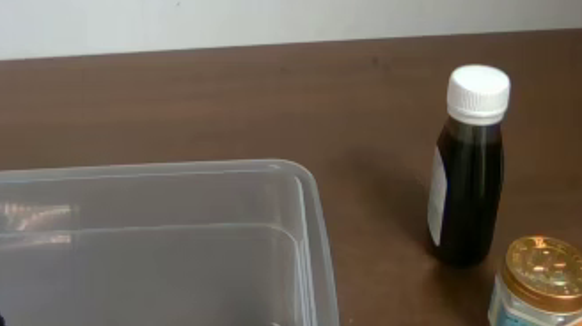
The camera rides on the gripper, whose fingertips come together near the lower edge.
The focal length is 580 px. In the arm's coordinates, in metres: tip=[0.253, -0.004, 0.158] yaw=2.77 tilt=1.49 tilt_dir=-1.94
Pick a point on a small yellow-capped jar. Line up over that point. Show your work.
Small yellow-capped jar: at (542, 286)
Where the gripper would land: below the image
Offset right in the image ≈ 0.113 m
Offset up in the image ≈ 0.120 m
Image right, in the arm's axes = (cos(yaw), sin(yaw)) = (cos(2.77), sin(2.77)) = (-0.932, 0.363)
Image up, in the arm's axes = (-sin(yaw), cos(yaw)) = (-0.363, -0.932)
Move = offset right × image right + offset up × image up = 0.113 × (-0.932, 0.363) + 0.120 × (-0.363, -0.932) = (-0.149, -0.071) m
Target = tip + move = (0.253, -0.004) + (-0.149, -0.071) = (0.104, -0.075) m
Distance to move = √((-0.149)² + (-0.071)²) = 0.165 m
Lined up to begin with (within 0.02 m)? 0.165 ≥ 0.02, so no
